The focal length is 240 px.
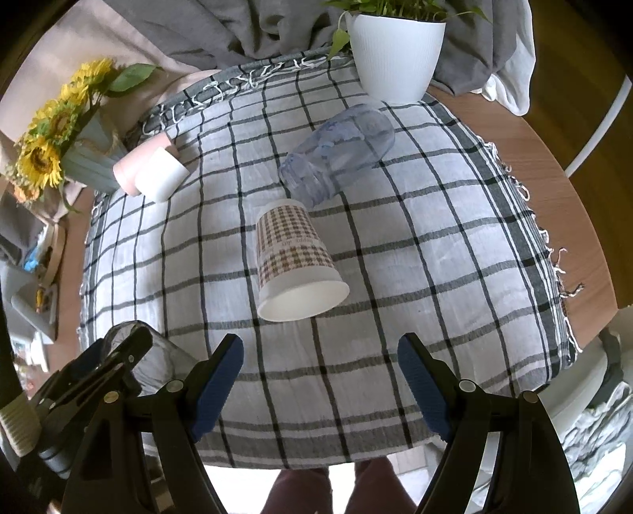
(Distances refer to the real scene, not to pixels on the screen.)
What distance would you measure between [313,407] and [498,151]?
1.343 feet

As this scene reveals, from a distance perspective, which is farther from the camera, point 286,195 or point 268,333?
point 286,195

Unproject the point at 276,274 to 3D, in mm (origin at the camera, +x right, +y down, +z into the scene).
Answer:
(-31, 2, 171)

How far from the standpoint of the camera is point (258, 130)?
1.026 feet

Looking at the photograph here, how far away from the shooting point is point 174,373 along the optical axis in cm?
19.0

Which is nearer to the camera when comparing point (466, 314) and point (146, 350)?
point (146, 350)

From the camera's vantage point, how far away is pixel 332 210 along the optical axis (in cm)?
25.3

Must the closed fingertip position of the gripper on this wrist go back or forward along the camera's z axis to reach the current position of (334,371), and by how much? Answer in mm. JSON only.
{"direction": "forward", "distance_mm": 76}

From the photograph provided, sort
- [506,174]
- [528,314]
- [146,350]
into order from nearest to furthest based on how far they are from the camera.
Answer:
[146,350] → [528,314] → [506,174]

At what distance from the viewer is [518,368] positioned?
0.173 meters

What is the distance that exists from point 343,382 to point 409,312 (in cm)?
8.7

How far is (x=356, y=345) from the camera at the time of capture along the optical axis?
0.209 metres

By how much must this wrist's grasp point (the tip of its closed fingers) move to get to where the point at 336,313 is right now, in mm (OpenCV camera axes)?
(13, 1, 92)

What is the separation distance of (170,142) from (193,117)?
0.406ft

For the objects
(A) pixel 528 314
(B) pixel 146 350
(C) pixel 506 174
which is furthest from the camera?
(C) pixel 506 174

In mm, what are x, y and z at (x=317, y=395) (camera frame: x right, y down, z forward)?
(-2, 111, 200)

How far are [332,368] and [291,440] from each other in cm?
8.3

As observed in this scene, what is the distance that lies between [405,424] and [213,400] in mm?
181

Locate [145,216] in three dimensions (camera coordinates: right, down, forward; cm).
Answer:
(-26.9, -8.5, 29.9)

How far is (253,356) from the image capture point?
0.718ft

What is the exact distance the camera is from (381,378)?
0.647ft

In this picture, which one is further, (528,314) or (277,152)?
(277,152)

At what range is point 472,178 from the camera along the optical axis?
242 millimetres

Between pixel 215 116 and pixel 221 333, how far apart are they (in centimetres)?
37.5

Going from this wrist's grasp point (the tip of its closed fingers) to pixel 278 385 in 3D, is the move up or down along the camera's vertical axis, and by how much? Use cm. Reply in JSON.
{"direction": "down", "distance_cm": 6.9}

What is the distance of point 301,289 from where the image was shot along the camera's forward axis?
6.58 inches

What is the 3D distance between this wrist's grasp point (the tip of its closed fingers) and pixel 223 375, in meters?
0.058
